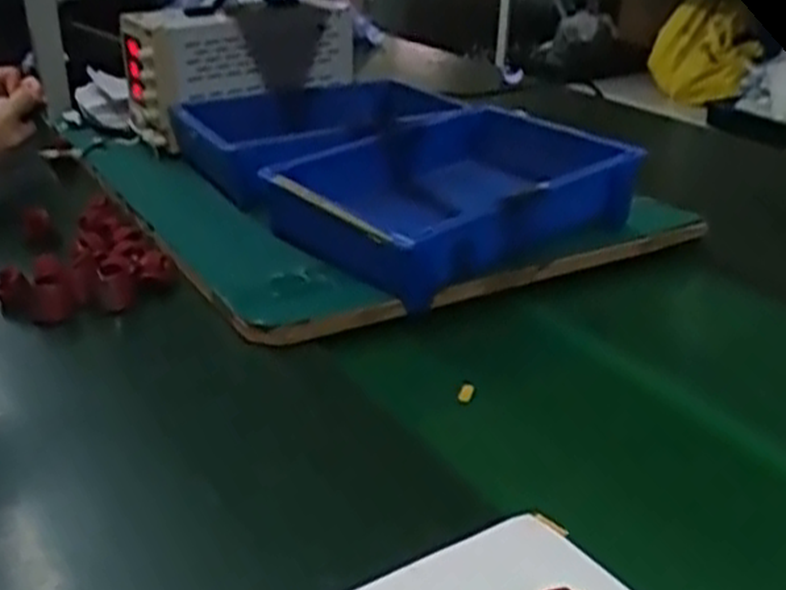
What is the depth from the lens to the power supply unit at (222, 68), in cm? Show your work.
Edges: (125, 83), (353, 62)
Actual size across the view ≈ 27.8 cm
Size in pixels = √((353 - 125)² + (83 - 62)²) = 229 px
Focal length ≈ 910 px
Distance from the camera = focal length · actual size / size in pixels = 910 · 27.8 / 229 = 110.5 cm
